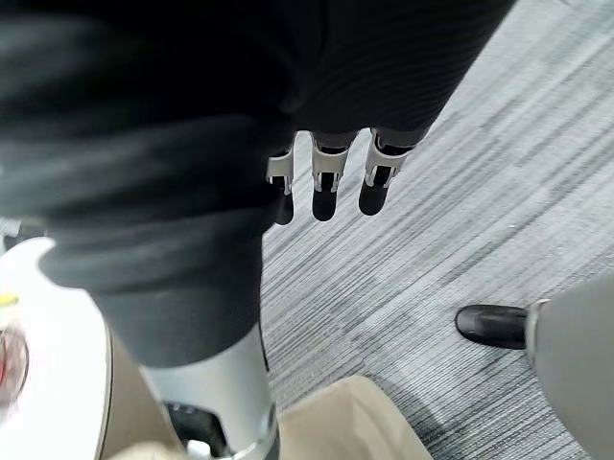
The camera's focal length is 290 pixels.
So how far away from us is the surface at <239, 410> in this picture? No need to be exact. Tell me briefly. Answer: Looking through the camera, the surface at <239, 410> is about 8cm away.
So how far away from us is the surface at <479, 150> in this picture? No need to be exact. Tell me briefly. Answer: Looking through the camera, the surface at <479, 150> is about 55cm away.
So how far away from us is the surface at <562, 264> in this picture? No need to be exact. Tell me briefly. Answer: Looking through the camera, the surface at <562, 264> is about 47cm away.
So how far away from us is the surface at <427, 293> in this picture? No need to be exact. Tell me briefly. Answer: Looking through the camera, the surface at <427, 293> is about 53cm away.
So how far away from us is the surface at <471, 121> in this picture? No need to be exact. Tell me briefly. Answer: Looking through the camera, the surface at <471, 121> is about 57cm away.
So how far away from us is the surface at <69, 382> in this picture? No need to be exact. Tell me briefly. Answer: Looking through the camera, the surface at <69, 382> is about 44cm away.
